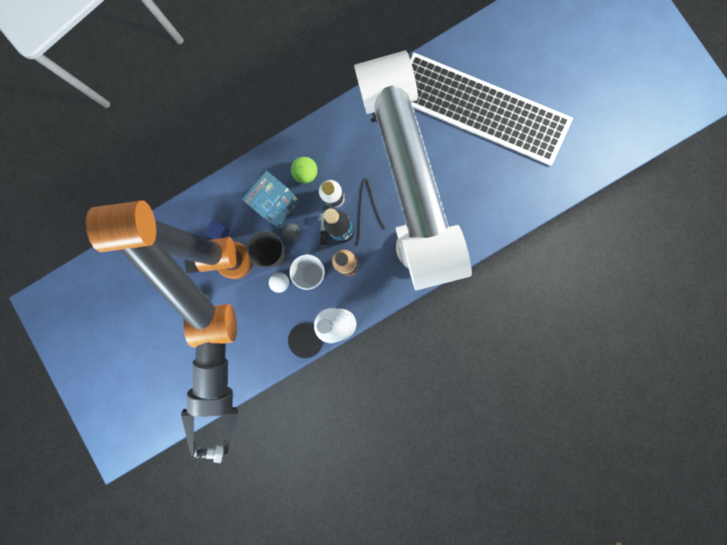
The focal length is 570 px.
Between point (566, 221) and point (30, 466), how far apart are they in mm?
2186

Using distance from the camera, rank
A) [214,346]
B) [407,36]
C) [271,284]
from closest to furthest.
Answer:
1. [214,346]
2. [271,284]
3. [407,36]

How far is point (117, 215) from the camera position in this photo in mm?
849

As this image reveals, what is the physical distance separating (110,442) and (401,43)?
167.5 centimetres

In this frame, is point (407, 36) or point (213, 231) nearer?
point (213, 231)

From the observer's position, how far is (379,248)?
144.8 cm

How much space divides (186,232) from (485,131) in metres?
0.780

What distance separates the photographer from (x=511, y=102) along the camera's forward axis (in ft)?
4.700

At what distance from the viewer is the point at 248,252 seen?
1362mm

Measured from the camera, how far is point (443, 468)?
79.91 inches

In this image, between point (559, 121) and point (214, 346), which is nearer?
point (214, 346)

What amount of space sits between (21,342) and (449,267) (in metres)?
1.928

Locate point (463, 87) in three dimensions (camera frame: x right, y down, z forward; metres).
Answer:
(0.252, -0.468, 1.445)

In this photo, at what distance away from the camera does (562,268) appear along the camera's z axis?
2.050 meters

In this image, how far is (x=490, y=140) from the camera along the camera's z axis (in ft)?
4.731

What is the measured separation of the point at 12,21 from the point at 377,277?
1427 mm

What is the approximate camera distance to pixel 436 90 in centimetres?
144.9

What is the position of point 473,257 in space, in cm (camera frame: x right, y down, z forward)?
(27.6, -3.7, 142.8)

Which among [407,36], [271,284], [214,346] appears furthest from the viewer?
[407,36]

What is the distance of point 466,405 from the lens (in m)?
2.040

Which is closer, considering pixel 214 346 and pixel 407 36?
pixel 214 346

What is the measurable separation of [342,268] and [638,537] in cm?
150.0

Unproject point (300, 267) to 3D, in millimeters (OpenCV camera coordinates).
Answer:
(-158, -12, 1428)
